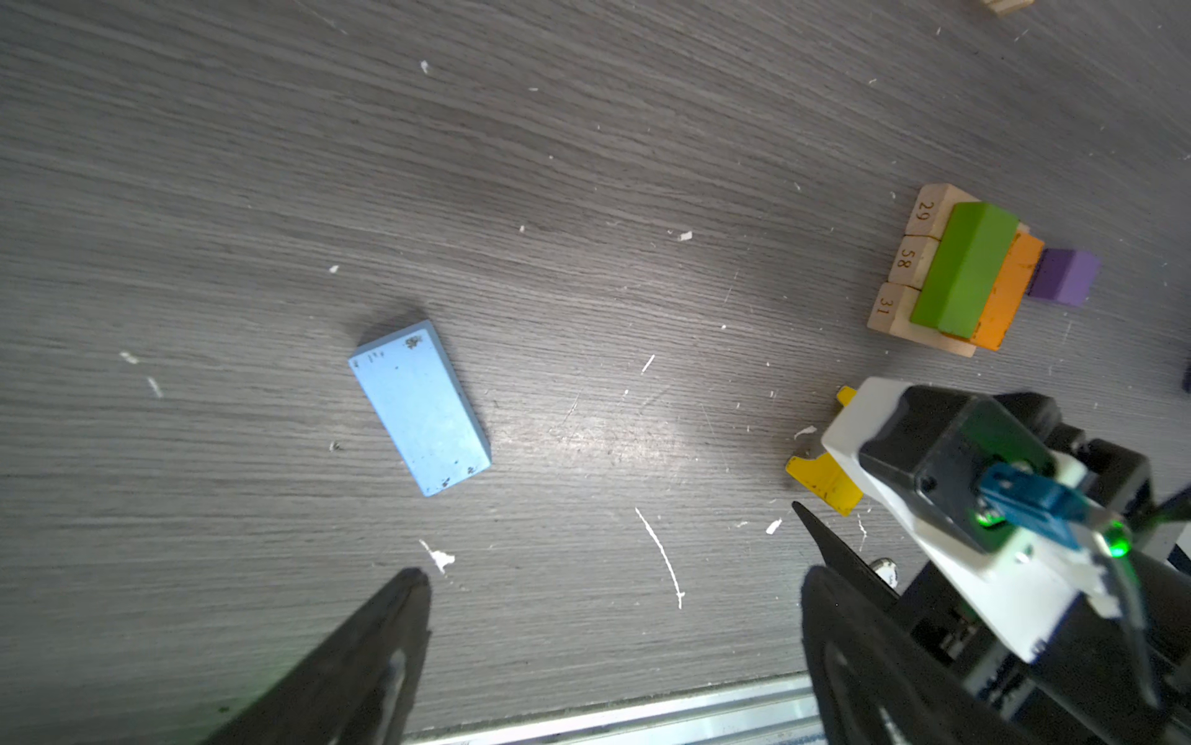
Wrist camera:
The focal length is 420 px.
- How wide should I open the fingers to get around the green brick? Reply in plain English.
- Width-wise, the green brick comes in at 3 cm.
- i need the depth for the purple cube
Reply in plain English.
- The depth of the purple cube is 26 cm.
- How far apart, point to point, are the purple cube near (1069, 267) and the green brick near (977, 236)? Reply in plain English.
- As the crow flies, the purple cube near (1069, 267) to the green brick near (977, 236) is 12 cm.
